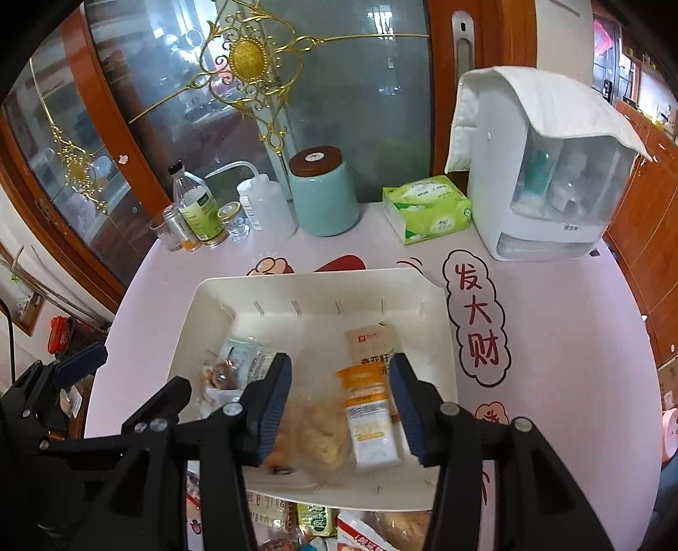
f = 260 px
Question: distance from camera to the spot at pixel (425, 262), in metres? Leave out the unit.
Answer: 0.392

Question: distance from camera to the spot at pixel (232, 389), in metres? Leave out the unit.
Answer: 0.283

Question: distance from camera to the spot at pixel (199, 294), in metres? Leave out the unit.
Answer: 0.324

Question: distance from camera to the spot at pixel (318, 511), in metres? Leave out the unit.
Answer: 0.207

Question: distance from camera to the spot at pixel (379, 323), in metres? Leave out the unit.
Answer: 0.336

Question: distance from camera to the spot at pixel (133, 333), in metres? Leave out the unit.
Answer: 0.415

